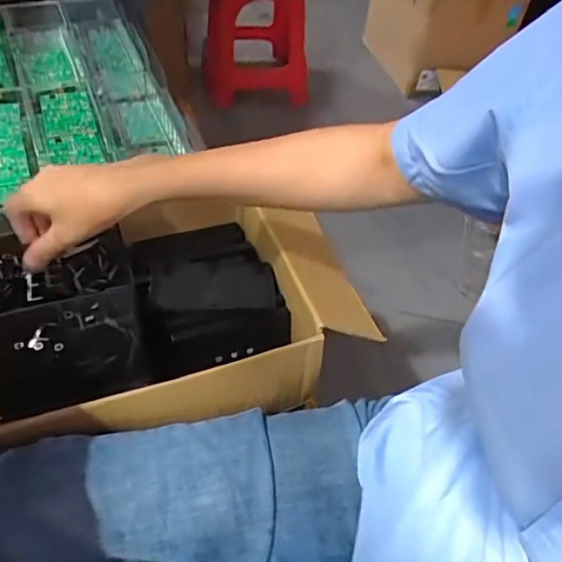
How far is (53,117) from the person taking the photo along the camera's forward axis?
68.7 centimetres

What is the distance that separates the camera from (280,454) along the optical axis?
18.86 inches

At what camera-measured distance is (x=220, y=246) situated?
67.1cm

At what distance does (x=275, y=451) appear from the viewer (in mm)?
481

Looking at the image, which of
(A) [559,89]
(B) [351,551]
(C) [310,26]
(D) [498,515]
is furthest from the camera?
(C) [310,26]

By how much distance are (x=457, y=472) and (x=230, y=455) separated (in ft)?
0.600

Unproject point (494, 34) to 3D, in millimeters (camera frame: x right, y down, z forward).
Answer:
(756, -873, 1954)

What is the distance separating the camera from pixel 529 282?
0.278m

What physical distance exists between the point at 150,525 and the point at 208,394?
0.127 meters

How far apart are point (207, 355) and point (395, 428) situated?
0.218 metres

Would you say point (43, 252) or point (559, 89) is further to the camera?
point (43, 252)

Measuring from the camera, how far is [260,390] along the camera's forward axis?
1.770 ft

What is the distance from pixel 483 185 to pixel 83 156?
466 mm

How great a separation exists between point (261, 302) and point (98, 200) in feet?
0.752

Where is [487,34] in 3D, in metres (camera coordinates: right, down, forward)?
(0.727, -0.868, 1.943)

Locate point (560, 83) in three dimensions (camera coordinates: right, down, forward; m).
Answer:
(0.138, -0.097, 0.272)

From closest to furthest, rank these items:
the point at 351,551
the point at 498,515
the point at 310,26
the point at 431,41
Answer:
1. the point at 498,515
2. the point at 351,551
3. the point at 431,41
4. the point at 310,26

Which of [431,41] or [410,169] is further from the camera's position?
[431,41]

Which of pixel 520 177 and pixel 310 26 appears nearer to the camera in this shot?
pixel 520 177

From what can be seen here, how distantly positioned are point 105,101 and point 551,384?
26.91 inches

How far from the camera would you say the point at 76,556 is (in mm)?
397

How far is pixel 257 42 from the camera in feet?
6.034

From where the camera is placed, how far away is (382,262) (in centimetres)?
136.9
